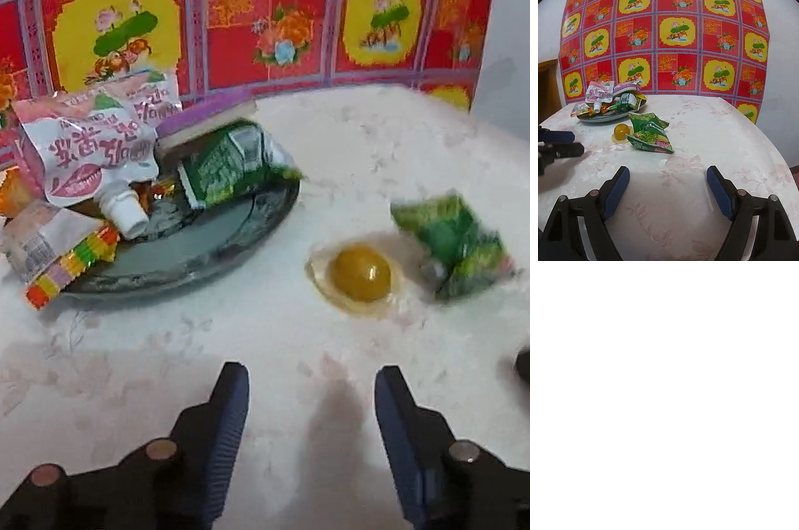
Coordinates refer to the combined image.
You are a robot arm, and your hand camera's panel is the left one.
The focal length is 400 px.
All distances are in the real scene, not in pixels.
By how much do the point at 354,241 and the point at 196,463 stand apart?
0.506ft

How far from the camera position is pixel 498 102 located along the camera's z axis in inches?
22.27

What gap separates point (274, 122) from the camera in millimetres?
326

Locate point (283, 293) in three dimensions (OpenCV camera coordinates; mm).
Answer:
(8, 13, 180)

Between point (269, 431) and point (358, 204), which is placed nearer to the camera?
point (269, 431)

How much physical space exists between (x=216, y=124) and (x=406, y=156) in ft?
0.508

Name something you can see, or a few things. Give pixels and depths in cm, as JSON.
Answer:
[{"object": "pink pouch", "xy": [96, 146], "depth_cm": 17.8}, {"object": "dark plate", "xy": [219, 251], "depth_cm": 18.6}, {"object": "yellow jelly cup", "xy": [360, 274], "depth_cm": 16.7}, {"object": "green snack packet", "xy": [454, 243], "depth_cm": 15.9}]

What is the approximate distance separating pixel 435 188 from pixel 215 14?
252 millimetres

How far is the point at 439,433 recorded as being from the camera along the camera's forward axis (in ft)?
0.260

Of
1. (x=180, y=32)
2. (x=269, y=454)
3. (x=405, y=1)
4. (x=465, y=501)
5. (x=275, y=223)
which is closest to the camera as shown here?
(x=465, y=501)

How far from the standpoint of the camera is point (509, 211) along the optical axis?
22.7 cm

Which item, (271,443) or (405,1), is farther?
(405,1)

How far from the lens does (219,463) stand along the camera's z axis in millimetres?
83

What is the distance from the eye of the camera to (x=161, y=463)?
73 millimetres

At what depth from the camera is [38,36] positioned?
0.829ft

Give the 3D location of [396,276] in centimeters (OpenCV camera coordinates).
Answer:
(6.4, 0.6, 18.5)

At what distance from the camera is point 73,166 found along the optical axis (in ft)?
0.570
